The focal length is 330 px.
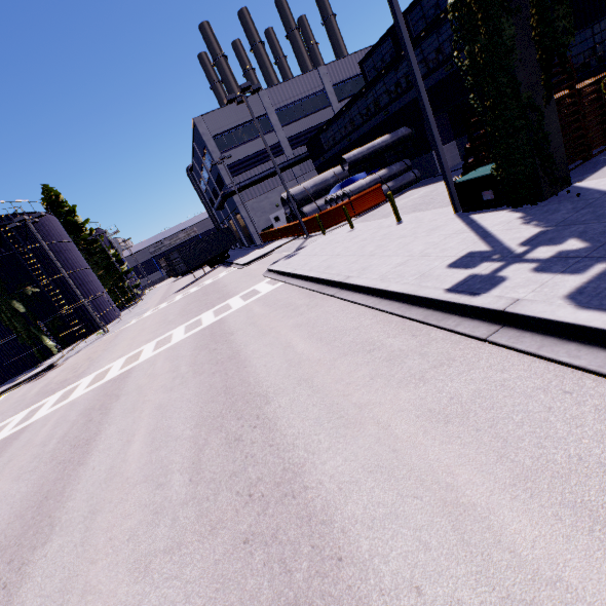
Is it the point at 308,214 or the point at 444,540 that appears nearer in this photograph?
the point at 444,540

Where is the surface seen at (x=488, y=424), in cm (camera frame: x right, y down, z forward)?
(184, 121, 327)

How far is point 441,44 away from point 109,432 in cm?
2353

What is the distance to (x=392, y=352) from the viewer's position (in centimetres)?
523

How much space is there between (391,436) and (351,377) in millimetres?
1483

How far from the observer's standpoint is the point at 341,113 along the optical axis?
28787 mm

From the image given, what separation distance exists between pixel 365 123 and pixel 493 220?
73.1ft

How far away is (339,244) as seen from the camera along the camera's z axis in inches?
573

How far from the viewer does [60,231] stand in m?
32.9

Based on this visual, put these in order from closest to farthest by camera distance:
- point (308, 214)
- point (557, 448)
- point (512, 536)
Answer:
point (512, 536), point (557, 448), point (308, 214)

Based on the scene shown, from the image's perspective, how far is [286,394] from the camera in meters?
5.50

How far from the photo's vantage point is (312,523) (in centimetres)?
312

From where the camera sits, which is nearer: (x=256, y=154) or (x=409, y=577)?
(x=409, y=577)

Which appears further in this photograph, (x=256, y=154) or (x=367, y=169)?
(x=256, y=154)

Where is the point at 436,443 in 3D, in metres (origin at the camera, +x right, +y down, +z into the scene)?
(1.35, 1.42, 3.34)

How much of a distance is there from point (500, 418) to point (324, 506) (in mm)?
1958

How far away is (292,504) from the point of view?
11.2 feet

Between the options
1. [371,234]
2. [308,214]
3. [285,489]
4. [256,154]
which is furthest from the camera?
[256,154]

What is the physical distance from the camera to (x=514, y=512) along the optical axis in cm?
248

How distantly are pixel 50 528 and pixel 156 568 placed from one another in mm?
2879

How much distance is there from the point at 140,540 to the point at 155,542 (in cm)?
30

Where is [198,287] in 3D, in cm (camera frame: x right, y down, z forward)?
(-900, -137, 2821)

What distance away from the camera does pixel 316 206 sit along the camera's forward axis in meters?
27.9
